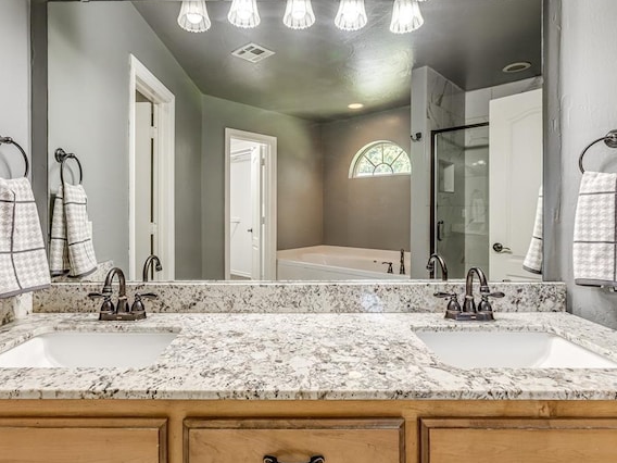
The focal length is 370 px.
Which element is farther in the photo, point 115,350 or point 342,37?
point 342,37

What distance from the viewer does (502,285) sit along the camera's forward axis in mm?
1487

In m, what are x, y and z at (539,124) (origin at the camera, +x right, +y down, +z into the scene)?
(0.91, -0.42, 1.49)

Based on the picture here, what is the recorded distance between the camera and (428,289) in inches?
58.2

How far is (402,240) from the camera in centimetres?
156

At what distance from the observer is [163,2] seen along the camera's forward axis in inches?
57.2

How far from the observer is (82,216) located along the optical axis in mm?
1469

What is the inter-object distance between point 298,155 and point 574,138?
1055mm

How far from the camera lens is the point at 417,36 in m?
1.52

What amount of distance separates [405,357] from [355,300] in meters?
0.49

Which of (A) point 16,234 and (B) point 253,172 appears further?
(B) point 253,172

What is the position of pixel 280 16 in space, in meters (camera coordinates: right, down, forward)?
(-0.11, -0.87, 1.48)

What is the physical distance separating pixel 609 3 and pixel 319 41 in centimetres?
102

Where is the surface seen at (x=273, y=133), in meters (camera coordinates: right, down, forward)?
(-0.15, -0.42, 1.60)

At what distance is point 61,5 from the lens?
56.2 inches

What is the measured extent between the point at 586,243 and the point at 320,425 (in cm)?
107

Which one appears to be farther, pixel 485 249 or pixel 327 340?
pixel 485 249

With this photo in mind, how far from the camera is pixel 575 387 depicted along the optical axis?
2.74 feet

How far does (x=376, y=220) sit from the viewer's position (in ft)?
5.18

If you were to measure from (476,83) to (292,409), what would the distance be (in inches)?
54.9

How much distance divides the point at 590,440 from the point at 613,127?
1.02 m
